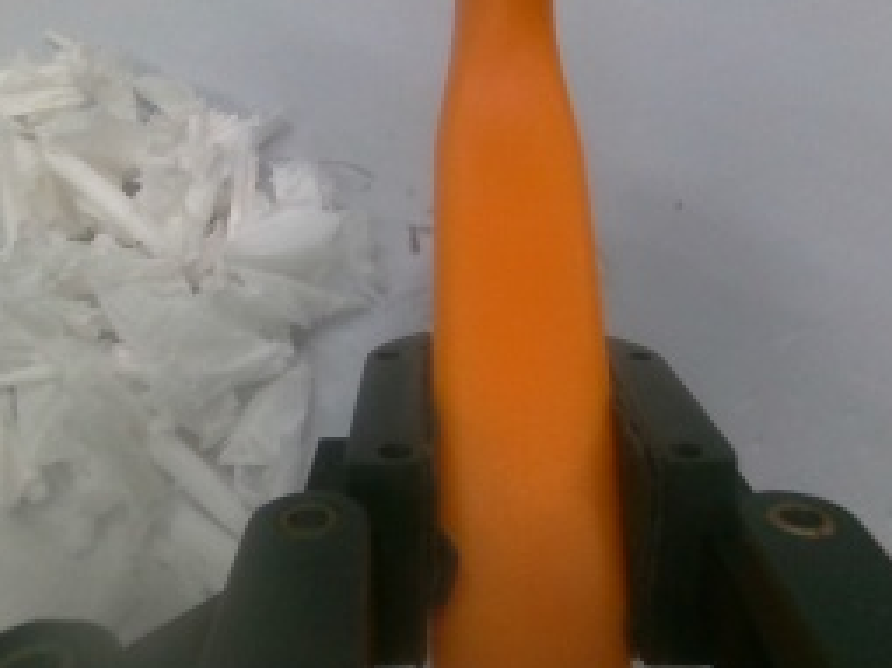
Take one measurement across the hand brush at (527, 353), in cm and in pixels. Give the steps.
Real span ≈ 2.1 cm
Edges: (435, 353), (606, 353)
Apparent span = 606 - 435 = 171 px
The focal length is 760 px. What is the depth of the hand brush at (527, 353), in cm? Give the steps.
Depth = focal length * real span / apparent span = 760 * 2.1 / 171 = 9.3 cm
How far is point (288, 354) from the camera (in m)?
0.168
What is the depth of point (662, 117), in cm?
19.1
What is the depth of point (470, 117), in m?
0.117
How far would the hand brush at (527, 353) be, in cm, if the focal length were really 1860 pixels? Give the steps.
Depth = focal length * real span / apparent span = 1860 * 2.1 / 171 = 22.8 cm
